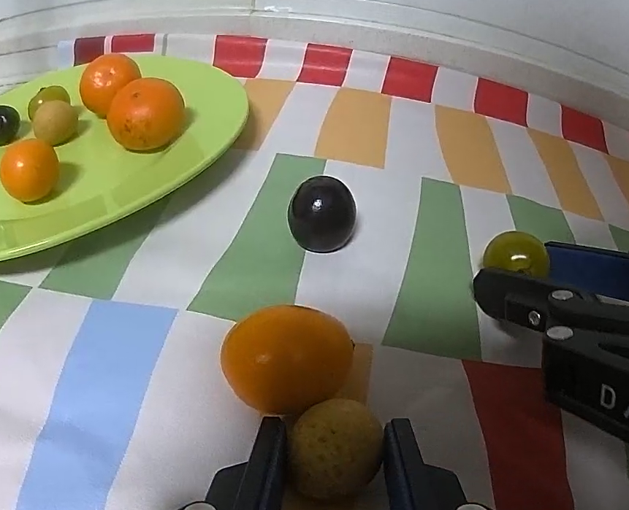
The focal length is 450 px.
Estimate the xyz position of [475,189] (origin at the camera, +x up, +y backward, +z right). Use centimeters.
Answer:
(3.7, -22.9, 8.6)

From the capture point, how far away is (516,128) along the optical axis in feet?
0.980

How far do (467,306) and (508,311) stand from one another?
0.090ft

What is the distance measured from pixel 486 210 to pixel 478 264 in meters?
0.044

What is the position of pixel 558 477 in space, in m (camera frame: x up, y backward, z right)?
(-0.069, -0.115, 0.079)

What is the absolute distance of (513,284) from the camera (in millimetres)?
147

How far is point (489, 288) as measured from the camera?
158 millimetres

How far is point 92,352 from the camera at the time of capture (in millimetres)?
139

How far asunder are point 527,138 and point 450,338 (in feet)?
0.673

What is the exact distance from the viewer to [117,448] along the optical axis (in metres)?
0.115

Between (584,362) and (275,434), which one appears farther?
(275,434)

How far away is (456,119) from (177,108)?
18.6 cm

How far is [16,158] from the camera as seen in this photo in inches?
6.90

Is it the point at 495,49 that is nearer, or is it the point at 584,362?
the point at 584,362

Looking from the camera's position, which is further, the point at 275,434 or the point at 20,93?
the point at 20,93

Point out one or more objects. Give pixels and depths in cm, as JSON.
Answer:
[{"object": "pale yellowish fruit", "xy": [55, 122], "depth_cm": 22.1}, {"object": "yellow spotted fruit", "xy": [337, 458], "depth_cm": 10.0}, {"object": "striped cloth", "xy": [106, 348], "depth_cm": 14.1}]

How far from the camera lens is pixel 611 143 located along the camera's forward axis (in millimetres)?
307

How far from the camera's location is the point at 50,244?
150 mm
